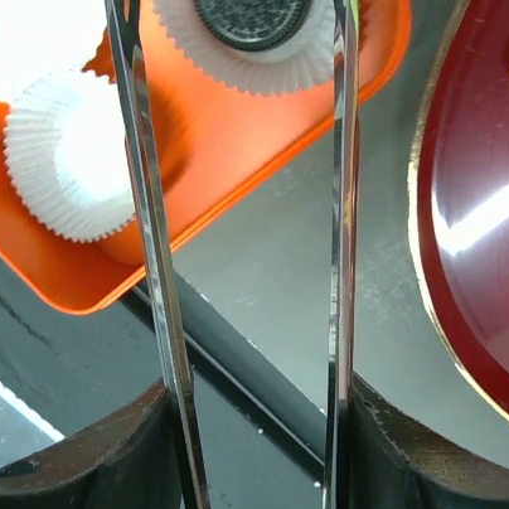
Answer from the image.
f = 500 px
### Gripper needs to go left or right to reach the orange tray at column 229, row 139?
left

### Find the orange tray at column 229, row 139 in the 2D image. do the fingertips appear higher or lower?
lower

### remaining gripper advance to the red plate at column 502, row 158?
9.7cm

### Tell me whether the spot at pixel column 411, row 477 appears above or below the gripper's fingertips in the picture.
below

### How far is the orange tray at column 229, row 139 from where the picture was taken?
22.3cm

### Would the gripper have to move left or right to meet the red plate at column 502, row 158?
right

